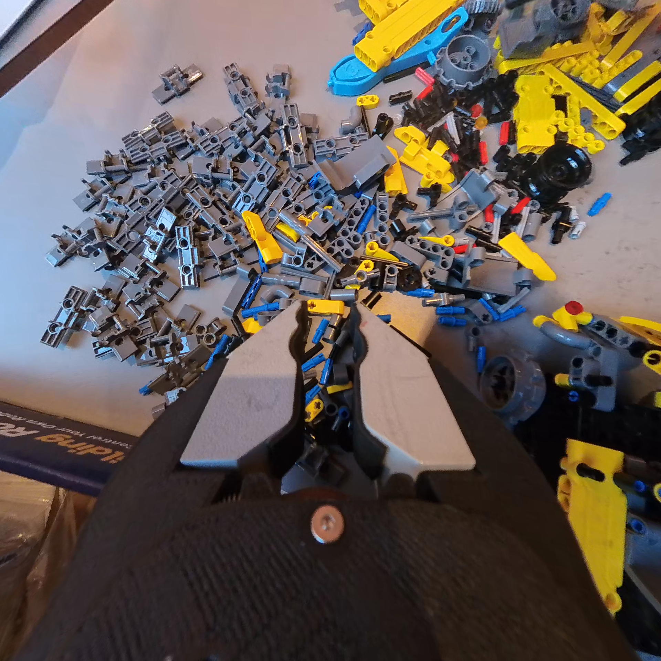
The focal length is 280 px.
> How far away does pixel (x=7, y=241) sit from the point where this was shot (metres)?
0.184 metres
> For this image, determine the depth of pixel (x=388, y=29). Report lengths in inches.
7.5 inches
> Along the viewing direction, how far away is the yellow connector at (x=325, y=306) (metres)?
0.170 metres
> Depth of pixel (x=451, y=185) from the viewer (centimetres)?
19.1 centimetres
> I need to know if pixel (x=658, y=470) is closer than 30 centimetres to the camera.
Yes
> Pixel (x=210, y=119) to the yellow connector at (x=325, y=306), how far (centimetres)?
15.9 centimetres
